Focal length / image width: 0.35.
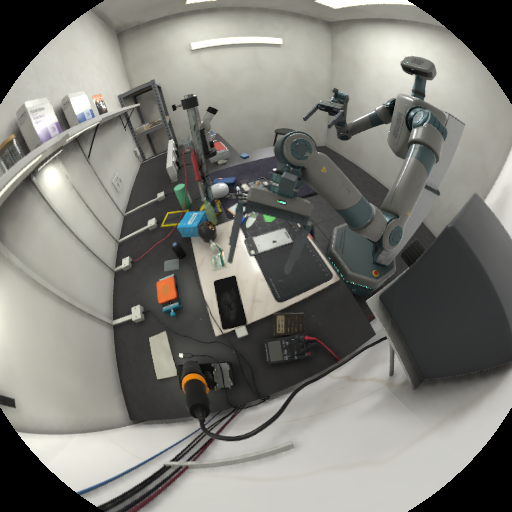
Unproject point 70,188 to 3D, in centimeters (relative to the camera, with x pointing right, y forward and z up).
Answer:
(-71.1, 38.4, 25.9)

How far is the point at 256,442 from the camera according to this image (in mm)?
133

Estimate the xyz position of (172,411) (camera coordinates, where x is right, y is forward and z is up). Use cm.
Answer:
(-23.3, 32.7, -43.4)

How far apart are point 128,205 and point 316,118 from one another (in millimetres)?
3067

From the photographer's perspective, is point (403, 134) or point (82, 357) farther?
point (403, 134)

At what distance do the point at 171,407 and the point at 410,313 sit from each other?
0.572 m

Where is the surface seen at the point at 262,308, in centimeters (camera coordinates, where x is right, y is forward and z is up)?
(1.8, 48.6, -14.7)

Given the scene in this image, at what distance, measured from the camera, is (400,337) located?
0.365 ft

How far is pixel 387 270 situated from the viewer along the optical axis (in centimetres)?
102.8

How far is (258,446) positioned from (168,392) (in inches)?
15.19

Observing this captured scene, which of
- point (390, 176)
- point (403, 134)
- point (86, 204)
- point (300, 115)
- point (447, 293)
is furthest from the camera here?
point (300, 115)

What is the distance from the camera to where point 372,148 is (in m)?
1.883

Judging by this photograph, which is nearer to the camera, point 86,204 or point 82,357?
point 82,357

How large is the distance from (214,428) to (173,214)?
817mm

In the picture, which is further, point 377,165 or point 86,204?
point 377,165

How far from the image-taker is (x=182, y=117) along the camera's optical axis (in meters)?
1.690

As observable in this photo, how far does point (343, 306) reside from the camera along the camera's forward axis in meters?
0.471

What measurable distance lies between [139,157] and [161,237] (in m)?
1.275

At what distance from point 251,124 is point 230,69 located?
91.5 centimetres

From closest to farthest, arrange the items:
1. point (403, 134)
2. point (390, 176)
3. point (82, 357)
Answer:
point (82, 357), point (403, 134), point (390, 176)

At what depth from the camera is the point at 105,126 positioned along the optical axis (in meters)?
0.644

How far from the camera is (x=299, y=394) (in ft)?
0.995

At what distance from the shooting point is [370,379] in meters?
0.176
